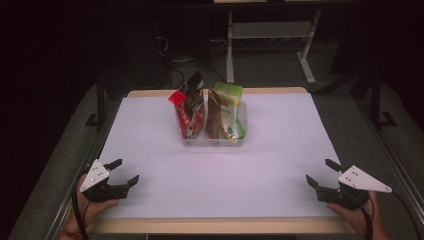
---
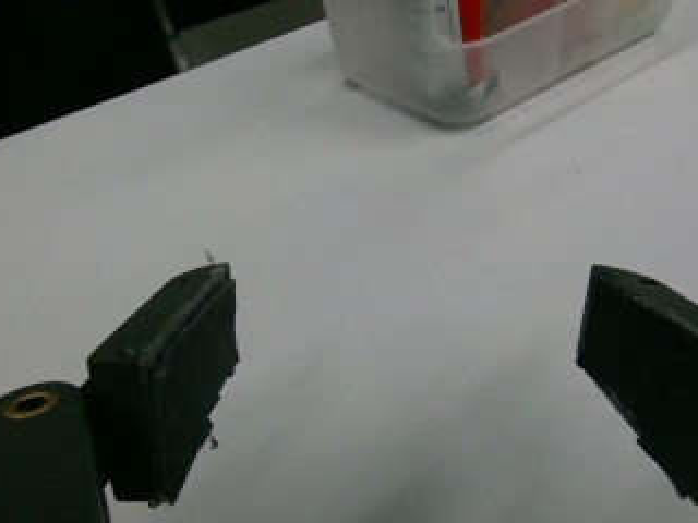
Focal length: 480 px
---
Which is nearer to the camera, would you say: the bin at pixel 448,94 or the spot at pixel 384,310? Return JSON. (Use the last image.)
{"estimate": "spot at pixel 384,310"}
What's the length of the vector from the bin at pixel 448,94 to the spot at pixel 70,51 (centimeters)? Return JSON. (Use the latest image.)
{"estimate_cm": 137.8}
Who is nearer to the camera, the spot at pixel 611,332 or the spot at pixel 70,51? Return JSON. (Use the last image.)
{"estimate": "spot at pixel 611,332"}
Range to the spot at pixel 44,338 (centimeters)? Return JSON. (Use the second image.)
{"estimate_cm": 20.1}
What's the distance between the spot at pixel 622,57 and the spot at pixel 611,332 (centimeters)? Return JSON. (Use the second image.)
{"estimate_cm": 30.6}
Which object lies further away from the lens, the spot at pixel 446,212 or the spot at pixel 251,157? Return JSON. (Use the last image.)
{"estimate": "spot at pixel 251,157"}
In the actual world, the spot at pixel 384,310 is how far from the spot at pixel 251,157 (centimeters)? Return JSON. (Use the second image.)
{"estimate_cm": 14.9}
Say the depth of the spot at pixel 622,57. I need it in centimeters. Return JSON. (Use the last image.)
{"estimate_cm": 31.4}
